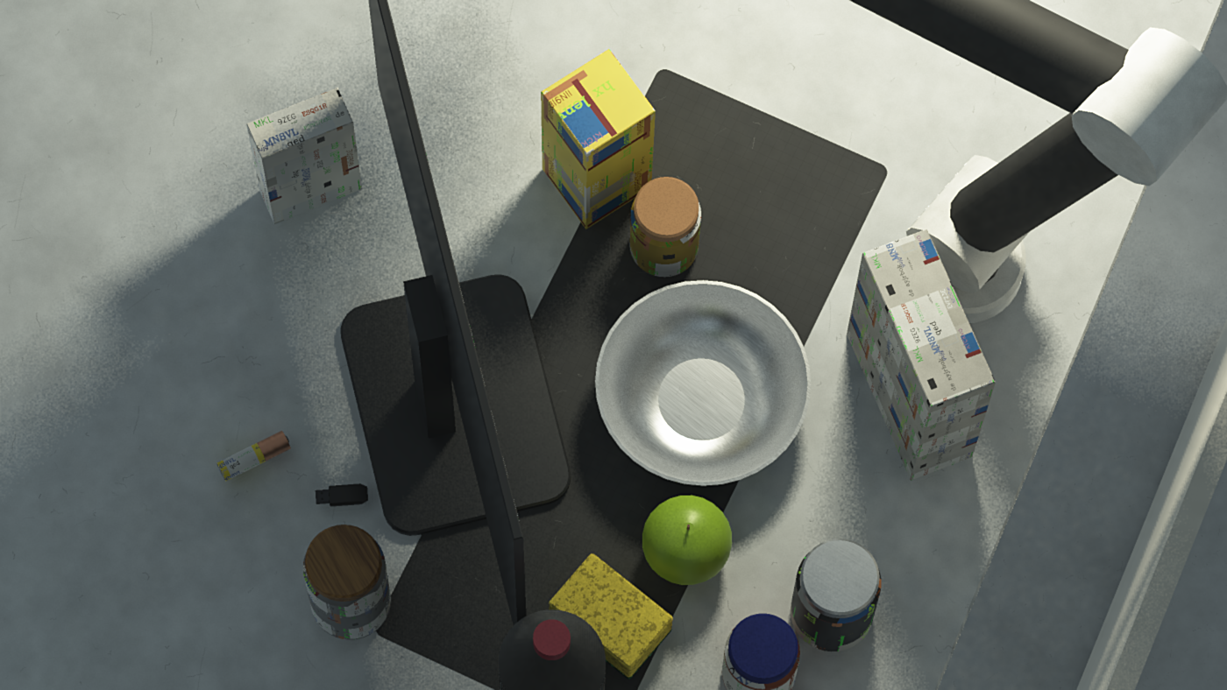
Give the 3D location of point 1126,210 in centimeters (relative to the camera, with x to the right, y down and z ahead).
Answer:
(46.7, -12.2, 382.2)

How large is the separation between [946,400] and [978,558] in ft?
0.77

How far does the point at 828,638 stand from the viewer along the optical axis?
364.2 cm

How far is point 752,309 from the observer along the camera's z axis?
3748 mm

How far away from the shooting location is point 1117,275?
15.756ft

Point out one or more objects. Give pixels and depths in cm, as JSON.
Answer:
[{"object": "box", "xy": [919, 355], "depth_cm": 354.7}, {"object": "jar", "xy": [347, 581], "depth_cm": 356.1}]

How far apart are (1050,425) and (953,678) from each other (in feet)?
1.04

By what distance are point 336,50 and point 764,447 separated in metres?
0.55

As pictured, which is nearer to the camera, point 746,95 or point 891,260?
point 891,260

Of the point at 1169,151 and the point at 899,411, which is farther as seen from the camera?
the point at 899,411

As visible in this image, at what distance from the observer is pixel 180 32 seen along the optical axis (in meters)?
3.87

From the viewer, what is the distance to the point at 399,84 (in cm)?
335.9

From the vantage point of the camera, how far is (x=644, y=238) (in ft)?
12.20

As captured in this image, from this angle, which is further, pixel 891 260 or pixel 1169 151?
pixel 891 260

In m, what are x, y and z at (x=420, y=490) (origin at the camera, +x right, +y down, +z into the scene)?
(-0.171, 0.129, 3.721)

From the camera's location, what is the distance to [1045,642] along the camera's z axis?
4664 millimetres

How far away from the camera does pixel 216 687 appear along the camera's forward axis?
3.67 metres

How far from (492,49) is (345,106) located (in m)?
0.24
